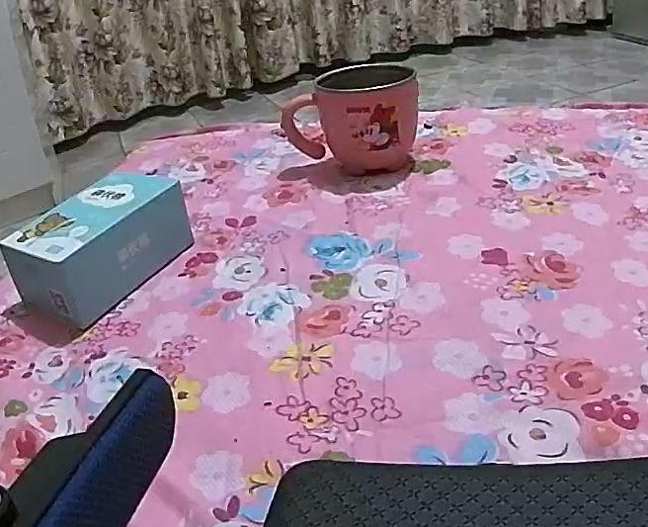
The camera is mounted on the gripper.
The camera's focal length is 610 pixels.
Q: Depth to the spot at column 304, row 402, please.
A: Roughly 26 cm.
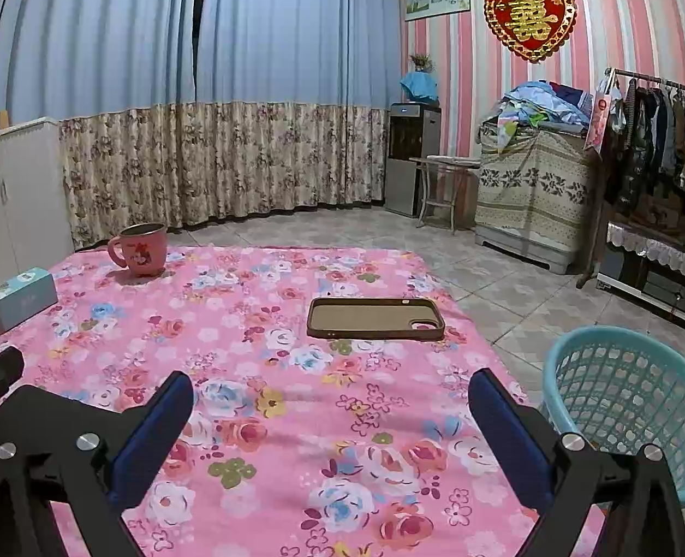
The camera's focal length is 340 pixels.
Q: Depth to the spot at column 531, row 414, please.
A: Roughly 8 cm.
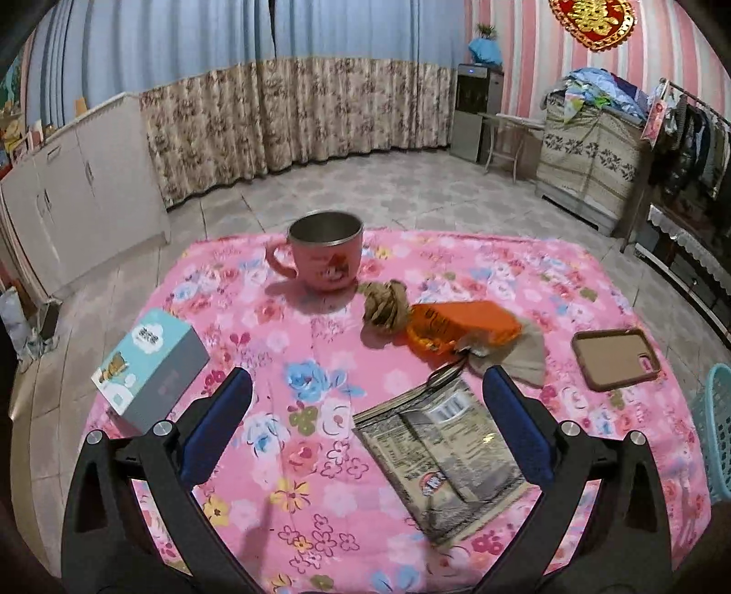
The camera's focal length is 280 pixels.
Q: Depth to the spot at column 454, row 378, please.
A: Roughly 22 cm.
